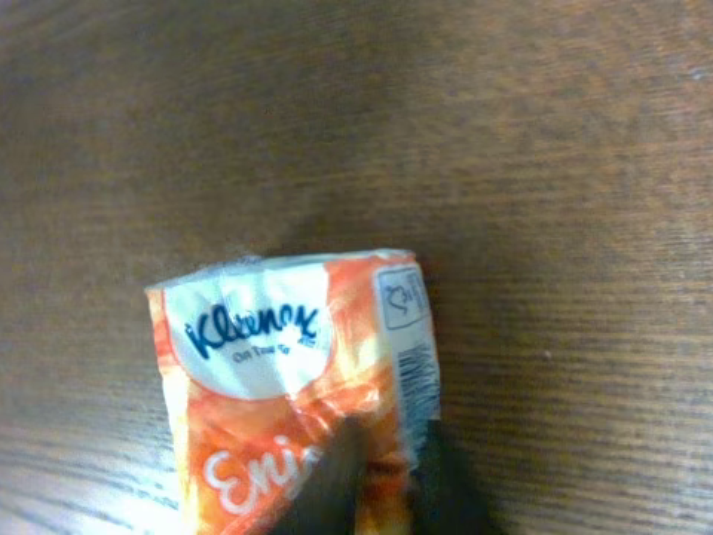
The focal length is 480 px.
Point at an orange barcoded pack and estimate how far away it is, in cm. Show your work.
Location: (294, 342)
Endpoints: (168, 406), (438, 388)
Apparent span = √((438 - 168)² + (406 - 388)²) = 271 px
Real span ≈ 5.2 cm
Distance = focal length × real span / apparent span = 480 × 5.2 / 271 = 9.2 cm
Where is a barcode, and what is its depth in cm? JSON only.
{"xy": [416, 358], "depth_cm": 9.0}
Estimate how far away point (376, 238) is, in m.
0.110
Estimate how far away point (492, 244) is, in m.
0.100
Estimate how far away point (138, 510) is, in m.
0.141
